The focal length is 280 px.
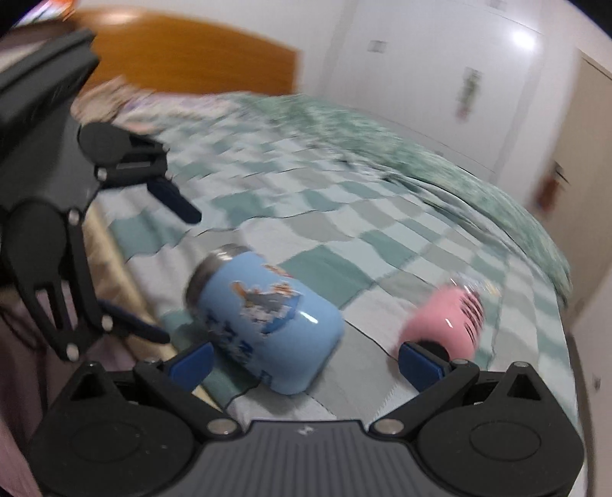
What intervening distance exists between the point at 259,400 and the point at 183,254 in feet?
0.611

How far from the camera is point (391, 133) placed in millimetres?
1124

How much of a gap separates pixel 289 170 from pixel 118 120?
77.7cm

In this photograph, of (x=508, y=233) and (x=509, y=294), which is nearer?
(x=509, y=294)

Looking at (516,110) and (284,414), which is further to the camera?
(516,110)

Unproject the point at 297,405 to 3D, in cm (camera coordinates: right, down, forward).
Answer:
(-0.8, 10.1, 20.5)

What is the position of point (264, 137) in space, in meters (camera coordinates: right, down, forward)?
(-0.162, -0.506, 0.948)

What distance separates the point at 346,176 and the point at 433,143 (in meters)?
1.488

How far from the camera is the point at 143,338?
0.144 metres

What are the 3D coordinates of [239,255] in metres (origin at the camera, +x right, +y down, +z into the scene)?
(-0.051, -0.015, 0.208)

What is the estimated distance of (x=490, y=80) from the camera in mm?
1366

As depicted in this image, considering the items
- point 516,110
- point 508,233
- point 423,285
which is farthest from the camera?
point 516,110

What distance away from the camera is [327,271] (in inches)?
14.53

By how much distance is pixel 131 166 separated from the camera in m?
0.156

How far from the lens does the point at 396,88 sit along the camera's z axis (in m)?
1.833

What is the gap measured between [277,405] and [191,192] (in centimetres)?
36.6

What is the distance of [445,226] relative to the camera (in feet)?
2.448

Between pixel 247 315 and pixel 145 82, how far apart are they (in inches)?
63.82

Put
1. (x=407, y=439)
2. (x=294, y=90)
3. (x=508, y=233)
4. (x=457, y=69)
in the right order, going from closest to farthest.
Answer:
(x=407, y=439)
(x=508, y=233)
(x=457, y=69)
(x=294, y=90)

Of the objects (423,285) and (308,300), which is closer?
(308,300)

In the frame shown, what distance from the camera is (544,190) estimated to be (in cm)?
141.1

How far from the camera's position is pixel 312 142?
104.1 centimetres

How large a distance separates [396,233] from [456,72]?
1925 millimetres
